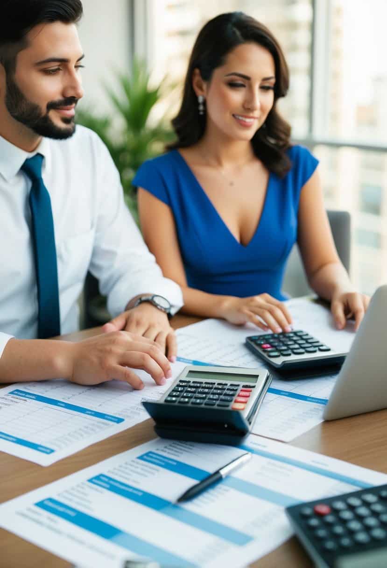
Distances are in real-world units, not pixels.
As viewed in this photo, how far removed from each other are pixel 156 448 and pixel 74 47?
93 cm

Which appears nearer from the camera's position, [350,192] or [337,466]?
[337,466]

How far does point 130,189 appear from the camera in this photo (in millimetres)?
3734

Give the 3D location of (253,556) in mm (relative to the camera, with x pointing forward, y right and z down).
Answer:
(649, 61, 277)

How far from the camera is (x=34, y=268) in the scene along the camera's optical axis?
1.50m

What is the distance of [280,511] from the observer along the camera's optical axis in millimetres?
725

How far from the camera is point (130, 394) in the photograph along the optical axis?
1074 mm

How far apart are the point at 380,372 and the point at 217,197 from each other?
115 centimetres

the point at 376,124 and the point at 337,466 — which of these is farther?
the point at 376,124

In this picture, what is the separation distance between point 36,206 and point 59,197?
0.71 ft

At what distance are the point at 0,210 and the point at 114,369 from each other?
59cm

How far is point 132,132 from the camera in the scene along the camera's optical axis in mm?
3875

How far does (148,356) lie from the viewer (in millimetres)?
1107

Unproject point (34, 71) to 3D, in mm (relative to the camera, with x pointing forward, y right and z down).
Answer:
(1393, -347, -462)

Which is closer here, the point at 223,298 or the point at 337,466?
the point at 337,466

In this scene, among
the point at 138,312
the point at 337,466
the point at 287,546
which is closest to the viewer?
the point at 287,546

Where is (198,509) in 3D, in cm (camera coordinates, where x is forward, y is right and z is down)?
(73, 1, 26)

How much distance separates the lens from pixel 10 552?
664mm

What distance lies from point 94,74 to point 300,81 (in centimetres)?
147

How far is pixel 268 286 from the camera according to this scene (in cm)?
208

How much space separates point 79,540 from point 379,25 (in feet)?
12.3

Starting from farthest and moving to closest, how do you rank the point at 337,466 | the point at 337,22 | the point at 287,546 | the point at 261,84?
1. the point at 337,22
2. the point at 261,84
3. the point at 337,466
4. the point at 287,546

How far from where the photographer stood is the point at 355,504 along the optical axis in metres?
0.68
